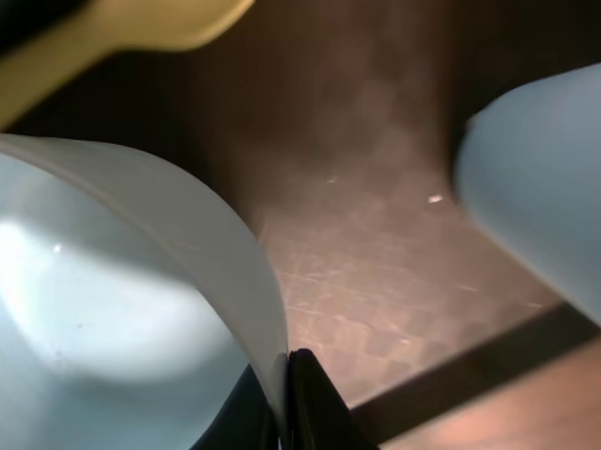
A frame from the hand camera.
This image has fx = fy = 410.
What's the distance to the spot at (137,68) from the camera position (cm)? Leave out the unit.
12.5

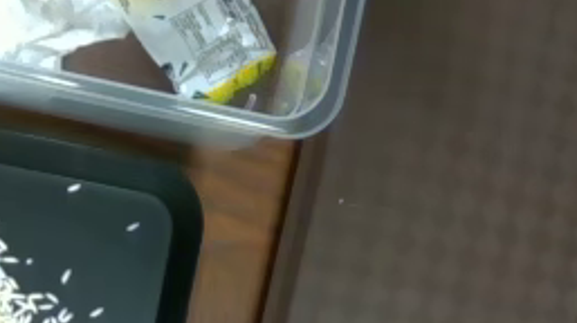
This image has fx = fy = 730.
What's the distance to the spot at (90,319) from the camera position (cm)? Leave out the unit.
32.0

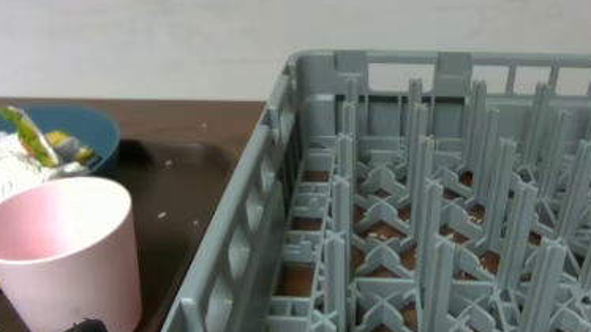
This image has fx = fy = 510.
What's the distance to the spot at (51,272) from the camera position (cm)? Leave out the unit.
25.8

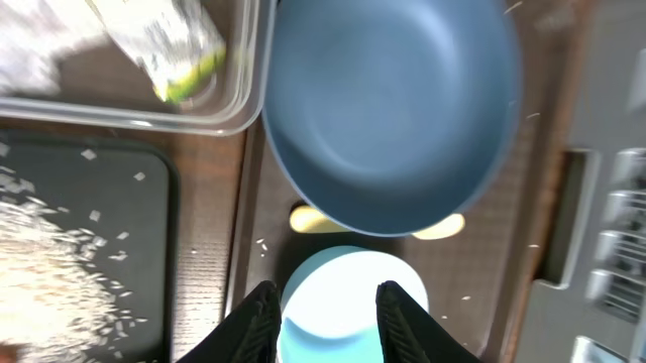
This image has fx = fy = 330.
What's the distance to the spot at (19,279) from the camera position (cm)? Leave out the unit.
20.3

